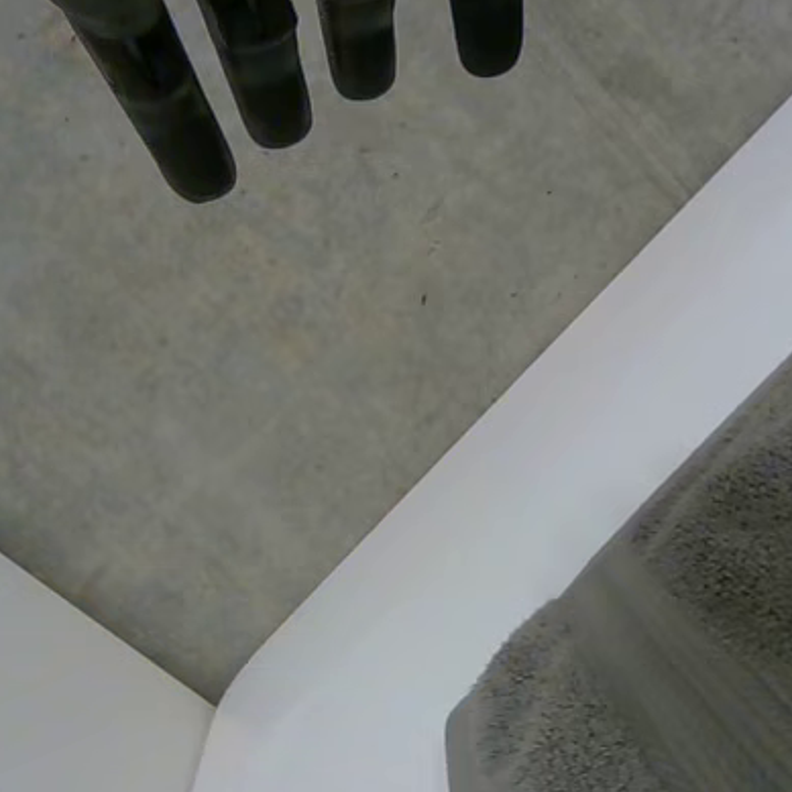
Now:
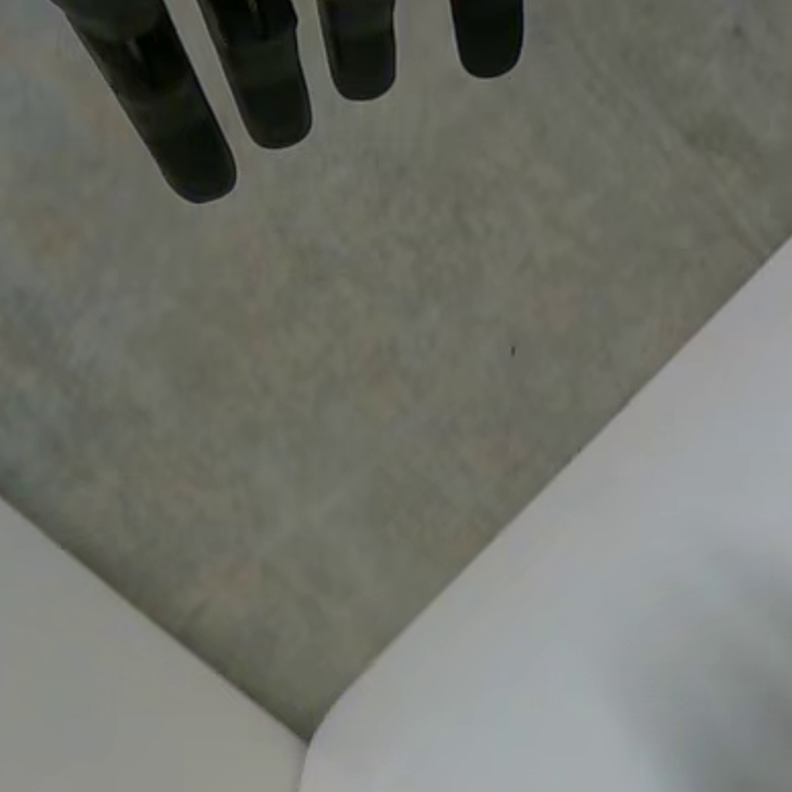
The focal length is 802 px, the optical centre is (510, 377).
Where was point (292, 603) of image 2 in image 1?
[197, 564]
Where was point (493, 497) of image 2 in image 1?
[406, 451]
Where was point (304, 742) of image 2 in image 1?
[211, 705]
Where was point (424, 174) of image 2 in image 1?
[326, 114]
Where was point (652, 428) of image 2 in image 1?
[562, 376]
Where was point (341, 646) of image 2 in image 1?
[250, 607]
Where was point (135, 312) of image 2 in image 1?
[17, 260]
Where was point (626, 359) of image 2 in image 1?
[540, 308]
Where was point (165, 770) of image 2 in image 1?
[53, 737]
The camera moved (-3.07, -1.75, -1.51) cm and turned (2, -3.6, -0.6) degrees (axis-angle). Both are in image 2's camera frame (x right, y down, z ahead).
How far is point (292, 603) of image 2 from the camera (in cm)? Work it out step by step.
In image 1: (197, 564)
Lens distortion: small
With the camera's turn undone = (197, 564) rotated by (-2, 3.6, 0.6) degrees = (249, 586)
Shift in x = 249 - 292 = -43 px
Pixels from centre = 249 - 510 = -261 px
Depth = (focal length * move right - pixels from centre * move ahead) / shift = (802 * (-3.07) - (-261) * (-1.51)) / (-43) = (-2462.14 - 394.11) / (-43) = -2856.25 / (-43) = 66.4 cm
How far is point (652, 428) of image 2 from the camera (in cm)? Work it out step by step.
In image 1: (562, 376)
Lens distortion: small
With the camera's turn undone = (562, 376) rotated by (-2, 3.6, 0.6) degrees = (613, 405)
Shift in x = 613 - 652 = -39 px
Pixels from centre = 613 - 510 = 103 px
Depth = (focal length * move right - pixels from centre * move ahead) / shift = (802 * (-3.07) - 103 * (-1.51)) / (-39) = (-2462.14 - (-155.53)) / (-39) = -2306.61 / (-39) = 59.1 cm
